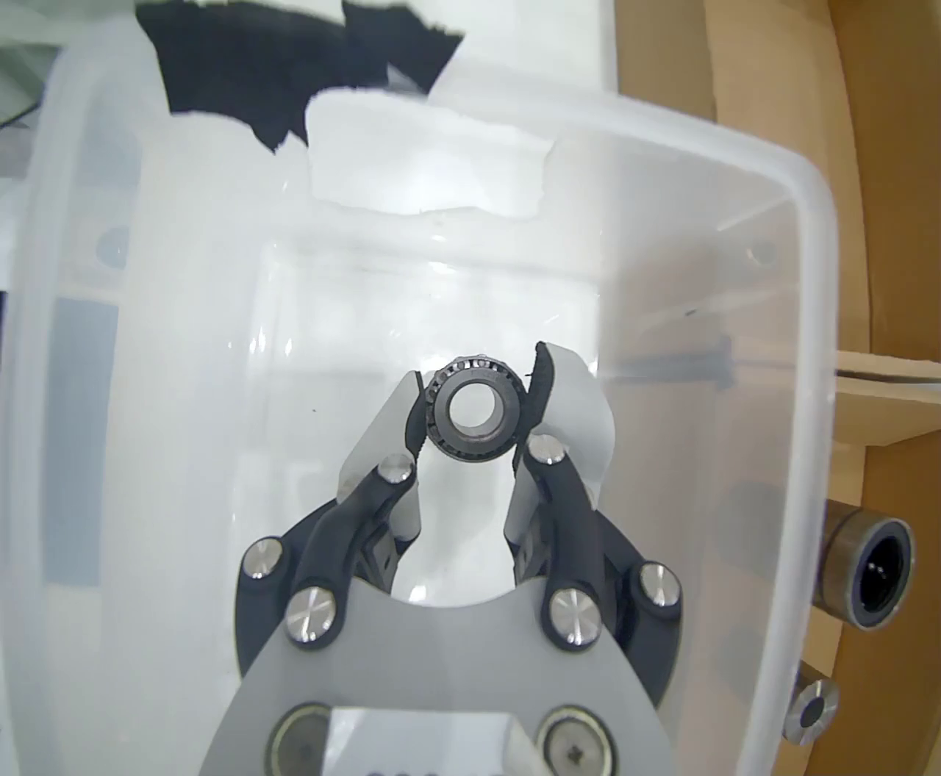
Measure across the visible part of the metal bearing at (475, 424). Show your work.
Physical size ≈ 3.6 cm
Edges: (475, 356), (475, 461)
Apparent size = 461 - 356 = 105 px
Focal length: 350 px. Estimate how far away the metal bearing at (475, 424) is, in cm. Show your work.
Distance from the camera = focal length × physical size / apparent size = 350 × 3.6 / 105 = 12.0 cm
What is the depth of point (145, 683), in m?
0.140
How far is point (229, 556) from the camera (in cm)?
15.0
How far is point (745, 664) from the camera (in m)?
0.094
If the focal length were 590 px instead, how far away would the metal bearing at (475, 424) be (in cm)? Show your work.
Distance from the camera = focal length × physical size / apparent size = 590 × 3.6 / 105 = 20.2 cm
